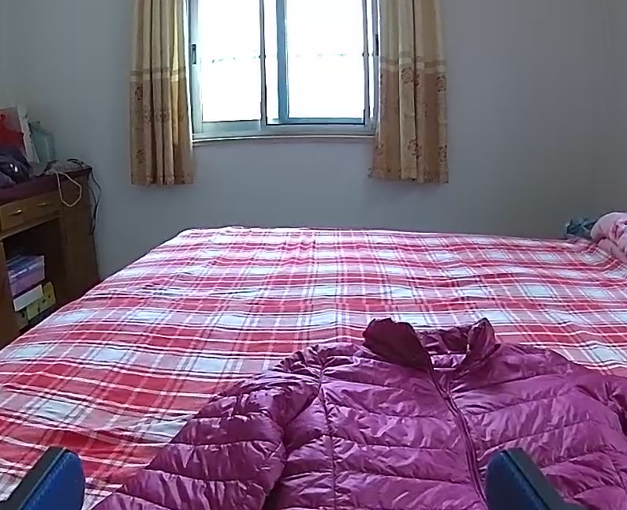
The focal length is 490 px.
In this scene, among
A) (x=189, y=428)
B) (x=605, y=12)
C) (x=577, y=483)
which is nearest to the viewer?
(x=577, y=483)

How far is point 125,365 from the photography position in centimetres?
68.2

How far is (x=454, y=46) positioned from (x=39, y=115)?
91.32 inches

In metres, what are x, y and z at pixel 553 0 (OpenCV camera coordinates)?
(1.265, -1.369, 2.087)

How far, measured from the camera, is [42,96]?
2438 mm

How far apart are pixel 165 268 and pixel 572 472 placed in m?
1.050

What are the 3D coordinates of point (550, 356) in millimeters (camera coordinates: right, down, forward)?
(351, 140, 644)

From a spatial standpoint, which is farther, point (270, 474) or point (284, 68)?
point (284, 68)

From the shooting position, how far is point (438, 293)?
102.6cm

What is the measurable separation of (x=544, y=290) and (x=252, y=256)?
0.754 m

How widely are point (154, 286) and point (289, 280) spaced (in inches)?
12.13

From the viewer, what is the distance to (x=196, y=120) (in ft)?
8.346

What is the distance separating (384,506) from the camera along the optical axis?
38.7 centimetres

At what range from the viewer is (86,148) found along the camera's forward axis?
2498 mm

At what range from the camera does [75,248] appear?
2364 mm

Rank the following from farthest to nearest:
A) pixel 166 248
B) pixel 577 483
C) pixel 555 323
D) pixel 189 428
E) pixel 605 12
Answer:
pixel 605 12
pixel 166 248
pixel 555 323
pixel 189 428
pixel 577 483

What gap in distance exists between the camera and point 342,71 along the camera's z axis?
241.7 cm

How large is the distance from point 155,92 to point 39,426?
2.156 metres

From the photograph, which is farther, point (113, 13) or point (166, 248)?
point (113, 13)

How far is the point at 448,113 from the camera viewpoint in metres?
2.300

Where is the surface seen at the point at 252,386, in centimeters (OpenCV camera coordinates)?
(-7.1, 15.4, 55.5)

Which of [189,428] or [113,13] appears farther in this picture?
[113,13]

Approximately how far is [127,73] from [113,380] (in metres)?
2.244
